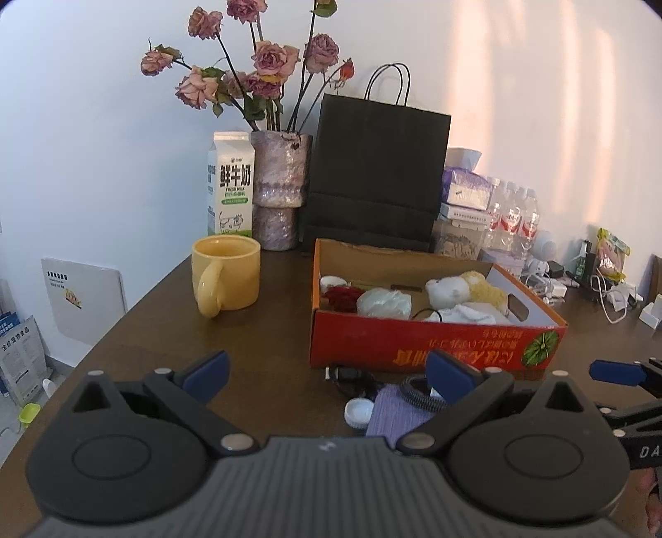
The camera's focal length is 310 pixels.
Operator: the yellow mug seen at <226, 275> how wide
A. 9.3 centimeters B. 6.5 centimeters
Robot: A
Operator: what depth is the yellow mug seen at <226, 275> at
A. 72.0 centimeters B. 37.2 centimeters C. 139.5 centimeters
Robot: B
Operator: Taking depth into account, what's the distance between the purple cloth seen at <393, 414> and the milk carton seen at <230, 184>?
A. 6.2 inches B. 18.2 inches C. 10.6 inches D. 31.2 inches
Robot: B
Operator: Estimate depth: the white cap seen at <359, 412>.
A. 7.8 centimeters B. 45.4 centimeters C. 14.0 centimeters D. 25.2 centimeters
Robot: D
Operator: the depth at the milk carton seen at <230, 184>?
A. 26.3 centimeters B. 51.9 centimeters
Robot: B
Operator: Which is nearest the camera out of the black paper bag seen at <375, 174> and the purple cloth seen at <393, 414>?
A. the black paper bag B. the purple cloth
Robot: B
